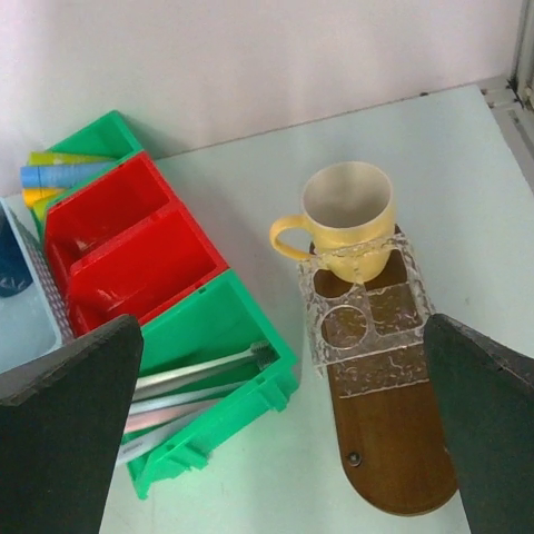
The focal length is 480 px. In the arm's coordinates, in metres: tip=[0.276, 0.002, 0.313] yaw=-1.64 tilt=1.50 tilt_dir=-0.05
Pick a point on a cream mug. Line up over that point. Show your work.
Cream mug: pixel (348, 203)
Spot straight below the gripper: (379, 490)
Error right in the picture ~ 0.006 m (measured parallel to the ground, though from here the point appears left of the landing spot)
Error up in the picture ~ 0.237 m
Picture right, in the arm's axes = (cos(yaw), sin(yaw)) = (cos(-1.64), sin(-1.64)) = (-0.069, -0.998)
Picture up, in the arm's axes = (-sin(yaw), cos(yaw)) = (0.998, -0.069)
Move = error right * picture right + error up * picture up = 0.006 * (-0.069, -0.998) + 0.237 * (0.998, -0.069) = (0.236, -0.022) m
Target = tip + move = (0.276, 0.002) + (0.236, -0.022) = (0.512, -0.020) m
Distance to move = sqrt(0.236**2 + (-0.022)**2) = 0.237 m
Lined up before moving (within 0.02 m)? 0.237 >= 0.02, so no
